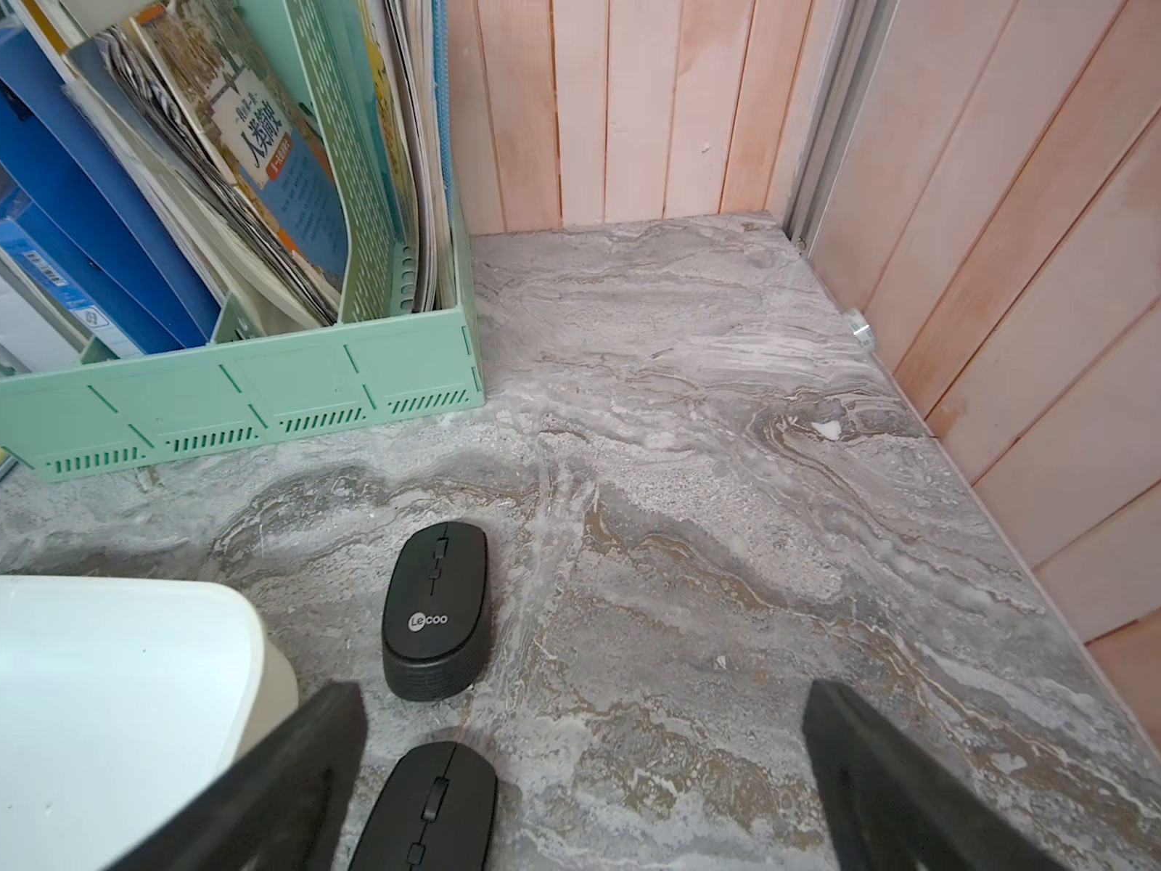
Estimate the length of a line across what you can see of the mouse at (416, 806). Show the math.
Real size ≈ 5.6 cm
Endpoints: (374, 806), (495, 806)
Size in the image = 495 - 374 = 121 px
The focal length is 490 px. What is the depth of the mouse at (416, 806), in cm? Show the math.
Depth = focal length × real size / size in the image = 490 × 5.6 / 121 = 22.7 cm
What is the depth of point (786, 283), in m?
0.502
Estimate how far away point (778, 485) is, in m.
0.351
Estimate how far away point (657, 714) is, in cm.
26.4
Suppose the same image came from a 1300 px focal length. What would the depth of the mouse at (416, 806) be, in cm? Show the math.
Depth = focal length × real size / size in the image = 1300 × 5.6 / 121 = 60.2 cm
